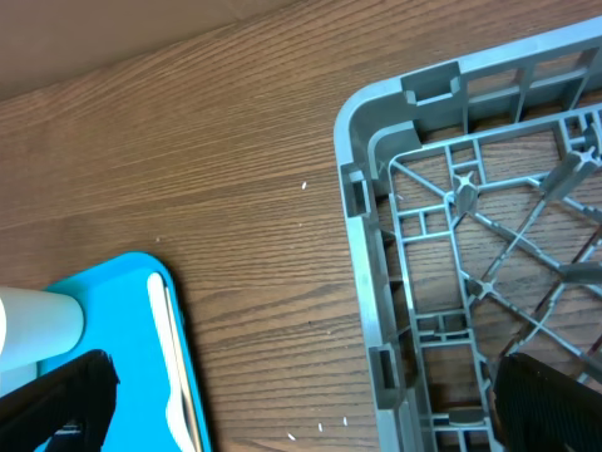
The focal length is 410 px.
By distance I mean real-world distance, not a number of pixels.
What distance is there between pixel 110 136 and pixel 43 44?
0.357 ft

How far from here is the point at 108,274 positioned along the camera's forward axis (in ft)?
1.281

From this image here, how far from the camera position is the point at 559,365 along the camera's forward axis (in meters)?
0.251

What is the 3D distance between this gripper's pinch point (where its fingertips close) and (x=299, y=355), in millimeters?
232

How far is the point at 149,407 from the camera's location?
0.360m

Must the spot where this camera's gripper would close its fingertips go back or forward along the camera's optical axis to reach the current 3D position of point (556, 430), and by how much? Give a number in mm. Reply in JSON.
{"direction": "back", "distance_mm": 21}

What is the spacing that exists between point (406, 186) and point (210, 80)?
21.5 centimetres

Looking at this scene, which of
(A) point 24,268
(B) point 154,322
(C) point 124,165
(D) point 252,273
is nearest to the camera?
(D) point 252,273

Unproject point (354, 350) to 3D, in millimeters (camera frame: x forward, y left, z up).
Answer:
(301, -39, -92)

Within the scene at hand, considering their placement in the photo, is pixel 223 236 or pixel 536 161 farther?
pixel 223 236

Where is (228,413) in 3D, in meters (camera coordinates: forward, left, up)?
(0.333, 0.059, -0.153)

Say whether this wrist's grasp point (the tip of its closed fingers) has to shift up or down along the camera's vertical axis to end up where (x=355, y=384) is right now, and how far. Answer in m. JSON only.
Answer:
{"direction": "down", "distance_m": 0.082}

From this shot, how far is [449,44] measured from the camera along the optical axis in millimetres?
302

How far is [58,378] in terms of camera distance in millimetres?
77

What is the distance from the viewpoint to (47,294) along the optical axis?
1.245 ft

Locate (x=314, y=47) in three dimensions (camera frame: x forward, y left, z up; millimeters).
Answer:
(346, -11, 152)

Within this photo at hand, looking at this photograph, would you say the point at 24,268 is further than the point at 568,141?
Yes

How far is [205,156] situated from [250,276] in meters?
0.121

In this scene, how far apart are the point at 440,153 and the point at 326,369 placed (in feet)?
0.589

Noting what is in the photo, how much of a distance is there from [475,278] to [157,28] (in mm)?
357

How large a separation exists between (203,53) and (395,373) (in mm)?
335

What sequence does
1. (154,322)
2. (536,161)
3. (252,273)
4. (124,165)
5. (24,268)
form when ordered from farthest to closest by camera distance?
(24,268), (124,165), (154,322), (252,273), (536,161)

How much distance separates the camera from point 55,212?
1.459 ft

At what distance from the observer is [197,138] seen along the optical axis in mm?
382

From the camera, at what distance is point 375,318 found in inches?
7.82

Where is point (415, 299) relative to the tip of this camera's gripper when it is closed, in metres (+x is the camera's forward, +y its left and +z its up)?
(0.193, -0.080, -0.017)
